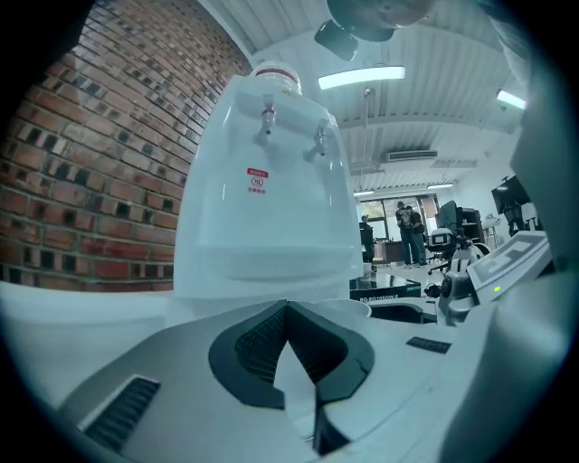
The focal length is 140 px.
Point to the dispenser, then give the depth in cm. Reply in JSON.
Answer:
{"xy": [268, 181], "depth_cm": 20.8}

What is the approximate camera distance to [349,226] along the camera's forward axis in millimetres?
255

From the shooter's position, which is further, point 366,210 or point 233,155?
point 366,210

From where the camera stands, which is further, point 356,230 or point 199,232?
point 356,230

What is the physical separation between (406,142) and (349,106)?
5.791 ft

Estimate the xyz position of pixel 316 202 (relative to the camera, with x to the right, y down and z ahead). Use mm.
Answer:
(47, -48, 246)

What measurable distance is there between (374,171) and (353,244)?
3917 mm

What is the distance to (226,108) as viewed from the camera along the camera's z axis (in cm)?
17.7

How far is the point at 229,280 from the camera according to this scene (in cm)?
14.0

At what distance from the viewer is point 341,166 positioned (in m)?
0.283

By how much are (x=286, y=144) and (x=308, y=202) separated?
12.2 cm

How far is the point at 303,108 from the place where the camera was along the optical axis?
0.260m

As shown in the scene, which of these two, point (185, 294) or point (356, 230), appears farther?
point (356, 230)

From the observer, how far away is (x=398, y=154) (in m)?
2.502

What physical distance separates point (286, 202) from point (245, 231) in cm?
8.4

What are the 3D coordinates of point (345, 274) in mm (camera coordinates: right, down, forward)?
(99, 84, 230)

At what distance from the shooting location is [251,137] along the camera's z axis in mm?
205

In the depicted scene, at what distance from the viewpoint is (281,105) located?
9.27 inches
